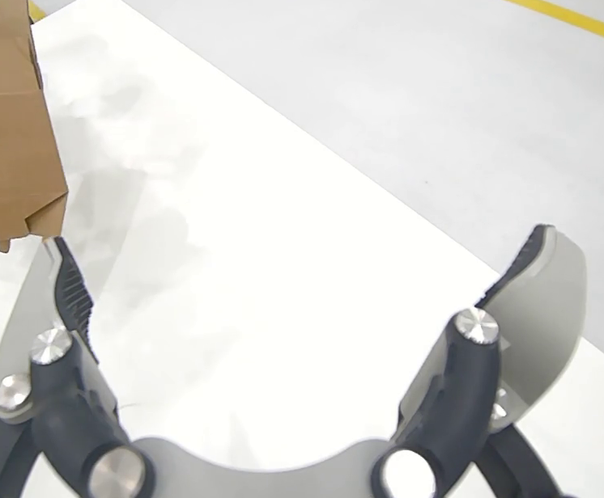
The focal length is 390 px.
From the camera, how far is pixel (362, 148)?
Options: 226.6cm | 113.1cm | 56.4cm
113.1cm
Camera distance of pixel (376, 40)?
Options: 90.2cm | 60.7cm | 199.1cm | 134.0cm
134.0cm
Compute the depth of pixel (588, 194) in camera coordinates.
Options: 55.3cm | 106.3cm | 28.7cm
106.3cm
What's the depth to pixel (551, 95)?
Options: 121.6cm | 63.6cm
121.6cm
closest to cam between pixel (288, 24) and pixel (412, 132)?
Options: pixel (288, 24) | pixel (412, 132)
pixel (412, 132)
